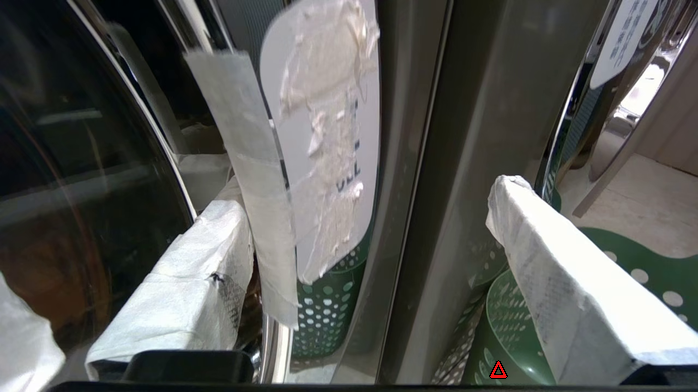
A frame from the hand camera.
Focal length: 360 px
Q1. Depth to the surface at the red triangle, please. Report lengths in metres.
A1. 0.317m

